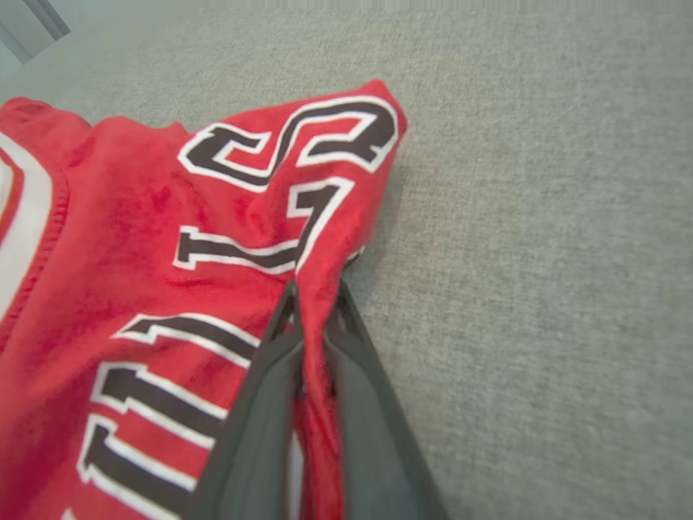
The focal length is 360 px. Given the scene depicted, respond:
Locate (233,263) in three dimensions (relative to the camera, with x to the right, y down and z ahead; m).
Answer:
(-0.034, 0.001, 0.105)

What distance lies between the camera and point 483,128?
125 mm

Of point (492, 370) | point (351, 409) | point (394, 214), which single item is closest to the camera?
point (351, 409)

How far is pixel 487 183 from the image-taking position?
113mm

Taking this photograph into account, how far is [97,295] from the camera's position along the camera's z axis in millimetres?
99

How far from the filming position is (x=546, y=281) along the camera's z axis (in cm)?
9.6

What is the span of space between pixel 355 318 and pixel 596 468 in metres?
0.057

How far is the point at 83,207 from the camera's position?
0.349 ft

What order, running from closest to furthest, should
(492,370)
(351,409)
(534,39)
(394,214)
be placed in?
(351,409) → (492,370) → (394,214) → (534,39)

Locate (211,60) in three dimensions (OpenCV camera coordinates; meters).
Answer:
(-0.080, -0.119, 0.202)

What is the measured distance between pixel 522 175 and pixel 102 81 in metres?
0.272

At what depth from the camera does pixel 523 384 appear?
8.6 cm

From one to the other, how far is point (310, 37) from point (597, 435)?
0.661ft

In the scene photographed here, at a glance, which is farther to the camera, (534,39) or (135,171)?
(534,39)

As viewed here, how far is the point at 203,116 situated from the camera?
169 millimetres

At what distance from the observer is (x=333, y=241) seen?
87mm

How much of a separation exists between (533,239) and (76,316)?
0.131 meters

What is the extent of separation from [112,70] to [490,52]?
0.826 ft

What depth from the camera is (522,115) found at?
0.124m

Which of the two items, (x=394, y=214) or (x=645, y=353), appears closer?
(x=645, y=353)

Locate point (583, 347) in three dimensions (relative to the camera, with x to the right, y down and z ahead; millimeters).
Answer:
(53, 20, 87)

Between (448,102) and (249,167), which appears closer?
(249,167)

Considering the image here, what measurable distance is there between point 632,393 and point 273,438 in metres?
0.076
